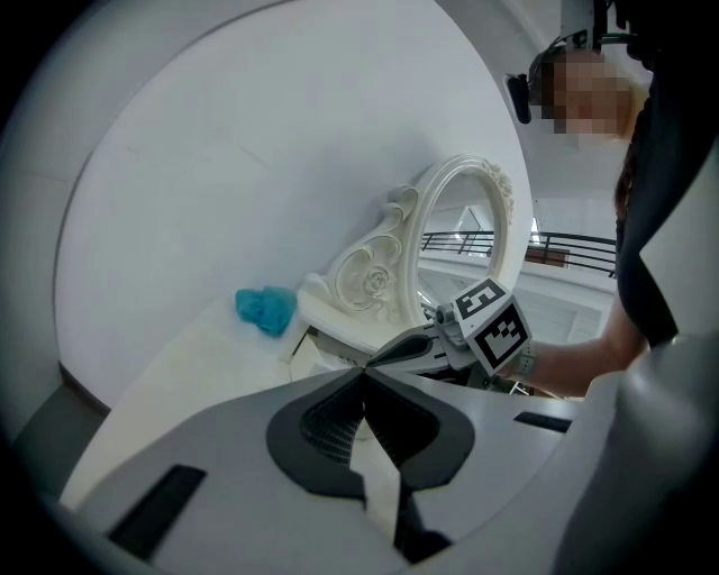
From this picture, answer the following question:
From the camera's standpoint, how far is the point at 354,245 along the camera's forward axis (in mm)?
349

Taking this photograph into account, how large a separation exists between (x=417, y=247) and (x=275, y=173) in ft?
1.13

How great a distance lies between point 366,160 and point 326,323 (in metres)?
0.37

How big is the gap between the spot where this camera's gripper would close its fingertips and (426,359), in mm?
102

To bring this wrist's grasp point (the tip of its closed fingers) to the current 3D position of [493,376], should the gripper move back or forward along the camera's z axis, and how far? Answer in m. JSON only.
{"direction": "forward", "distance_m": 0.033}

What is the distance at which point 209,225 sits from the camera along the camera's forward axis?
24.7 centimetres

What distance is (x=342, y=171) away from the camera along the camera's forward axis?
32.9 cm

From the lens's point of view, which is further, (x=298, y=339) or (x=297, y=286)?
(x=297, y=286)

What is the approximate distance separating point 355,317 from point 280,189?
309 mm

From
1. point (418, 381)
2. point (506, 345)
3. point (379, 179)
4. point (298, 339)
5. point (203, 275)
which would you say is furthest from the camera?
point (379, 179)

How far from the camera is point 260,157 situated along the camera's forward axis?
25.5 centimetres

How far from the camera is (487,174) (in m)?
0.46

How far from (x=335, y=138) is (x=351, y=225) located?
20.2 centimetres

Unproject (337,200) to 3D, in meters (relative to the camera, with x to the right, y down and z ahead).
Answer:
(-0.051, -0.185, 0.341)

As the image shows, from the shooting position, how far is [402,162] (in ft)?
1.24

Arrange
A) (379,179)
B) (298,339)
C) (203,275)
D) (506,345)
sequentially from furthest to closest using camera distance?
(379,179) > (203,275) > (298,339) > (506,345)

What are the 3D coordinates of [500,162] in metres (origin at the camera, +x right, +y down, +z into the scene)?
(0.601, -0.537, 0.512)

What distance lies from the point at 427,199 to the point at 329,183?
23.0 cm

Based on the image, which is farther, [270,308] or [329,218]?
[329,218]

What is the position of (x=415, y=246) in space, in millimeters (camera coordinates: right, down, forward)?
(125, -93, 381)

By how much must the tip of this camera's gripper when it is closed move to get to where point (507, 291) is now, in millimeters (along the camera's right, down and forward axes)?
(135, -48, 27)

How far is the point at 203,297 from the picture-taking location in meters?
0.27

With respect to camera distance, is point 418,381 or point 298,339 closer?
point 418,381

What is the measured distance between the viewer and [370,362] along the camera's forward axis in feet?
0.70

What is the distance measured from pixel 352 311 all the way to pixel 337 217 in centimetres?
20.7

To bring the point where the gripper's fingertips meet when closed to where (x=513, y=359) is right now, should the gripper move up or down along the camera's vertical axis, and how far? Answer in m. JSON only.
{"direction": "down", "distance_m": 0.027}

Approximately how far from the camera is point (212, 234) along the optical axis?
253mm
